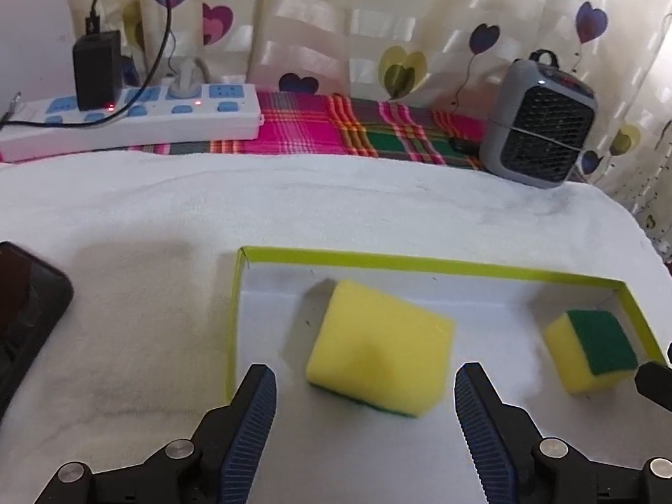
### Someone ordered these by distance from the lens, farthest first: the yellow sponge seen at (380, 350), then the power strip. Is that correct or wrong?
wrong

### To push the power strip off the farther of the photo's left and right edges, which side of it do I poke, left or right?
left

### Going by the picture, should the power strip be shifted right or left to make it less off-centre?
right

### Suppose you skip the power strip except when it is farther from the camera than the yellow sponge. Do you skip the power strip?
no

